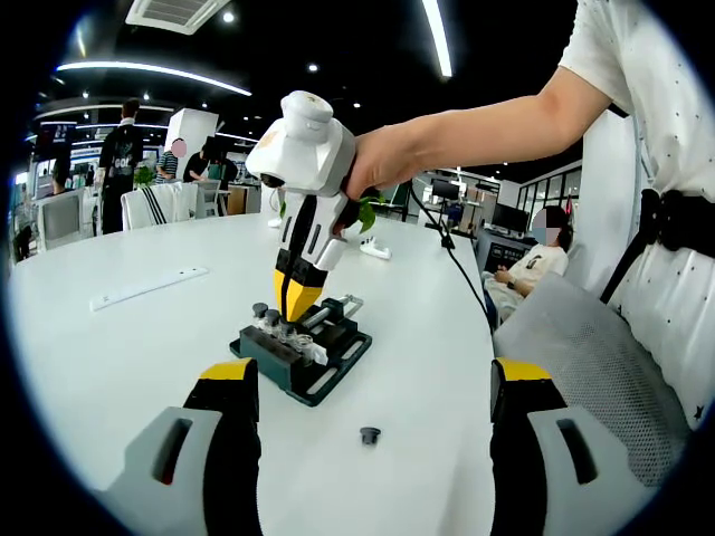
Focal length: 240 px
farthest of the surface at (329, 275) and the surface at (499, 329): The surface at (329, 275)
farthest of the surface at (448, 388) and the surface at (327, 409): The surface at (448, 388)
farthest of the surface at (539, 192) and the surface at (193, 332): The surface at (539, 192)
